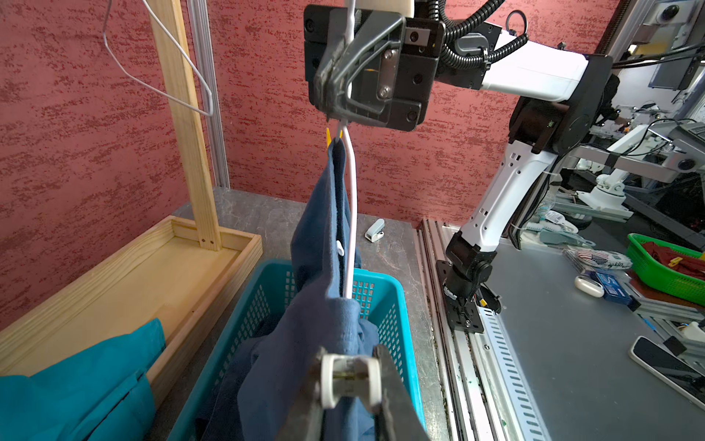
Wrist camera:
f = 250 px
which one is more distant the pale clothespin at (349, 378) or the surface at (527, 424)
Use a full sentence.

Of the pale clothespin at (349, 378) and the surface at (527, 424), the one farther from the camera is the surface at (527, 424).

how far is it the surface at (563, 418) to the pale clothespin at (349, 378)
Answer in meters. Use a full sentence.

From the surface at (563, 418) to the pale clothespin at (349, 378) it is 0.547 meters.

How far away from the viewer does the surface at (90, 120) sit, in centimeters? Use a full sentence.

The range from the camera to the surface at (90, 120) is 45.8 centimeters.

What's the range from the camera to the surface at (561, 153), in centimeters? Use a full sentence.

From where the picture was taken, the surface at (561, 153) is about 38.0 centimeters away.

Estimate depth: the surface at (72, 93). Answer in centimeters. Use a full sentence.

Seen from the camera, the surface at (72, 93) lies at a depth of 42.5 centimeters.

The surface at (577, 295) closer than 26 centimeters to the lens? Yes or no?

No

